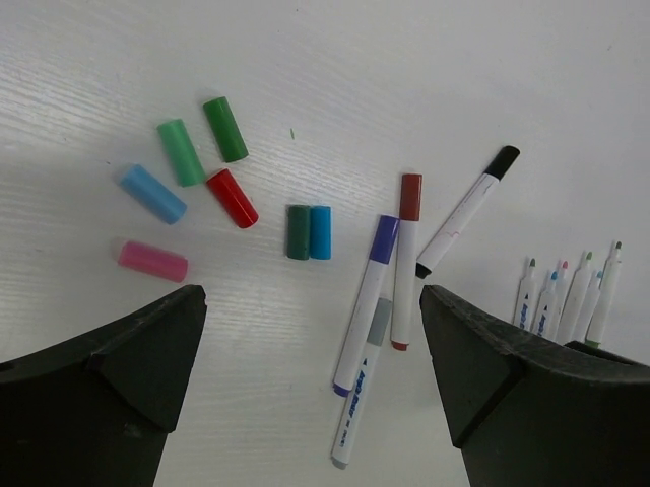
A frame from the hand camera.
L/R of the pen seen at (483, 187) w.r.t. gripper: Right.
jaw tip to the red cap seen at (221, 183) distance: 8.3 cm.
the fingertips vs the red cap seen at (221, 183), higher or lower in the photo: Lower.
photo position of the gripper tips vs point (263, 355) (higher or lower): Higher.
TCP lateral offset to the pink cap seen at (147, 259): 8.0 cm to the left.
